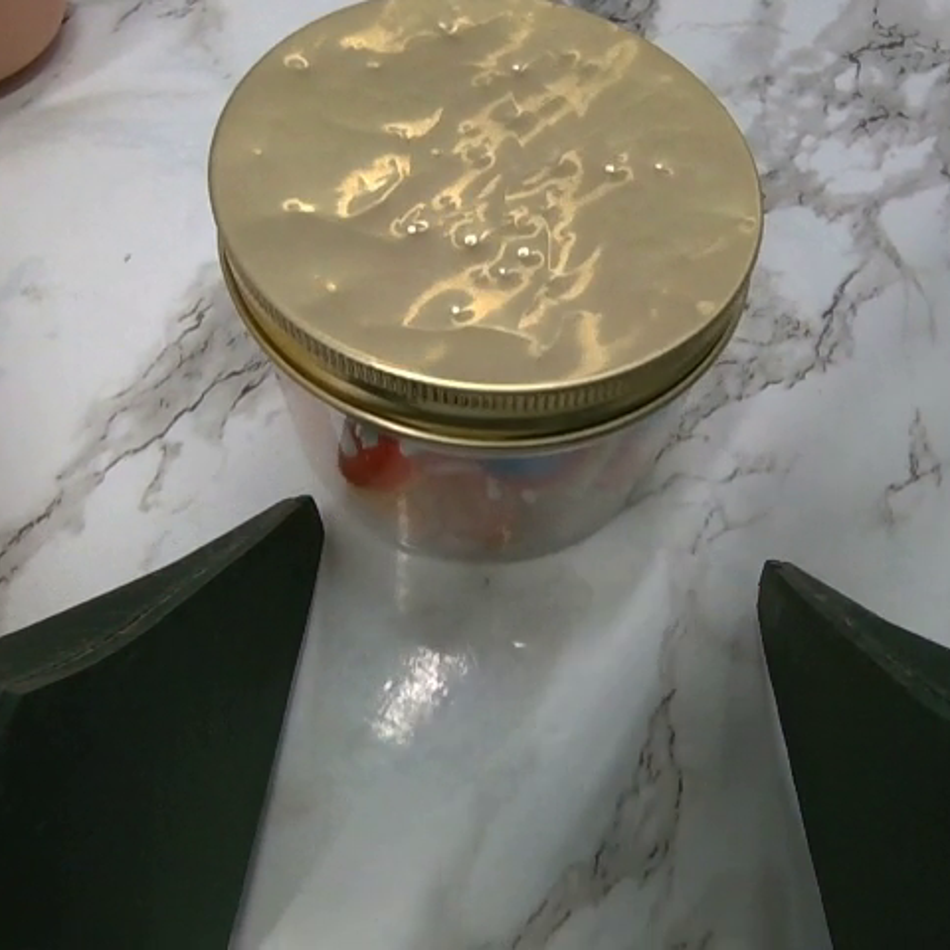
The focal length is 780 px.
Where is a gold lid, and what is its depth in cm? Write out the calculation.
Position in the image: (485, 208)
Endpoints: (216, 220), (760, 220)
Span in the image = 760 - 216 = 544 px
Actual span ≈ 7.8 cm
Depth = focal length · actual span / span in the image = 780 · 7.8 / 544 = 11.2 cm
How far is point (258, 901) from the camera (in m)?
0.12
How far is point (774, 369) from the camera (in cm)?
19.0
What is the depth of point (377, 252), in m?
0.10
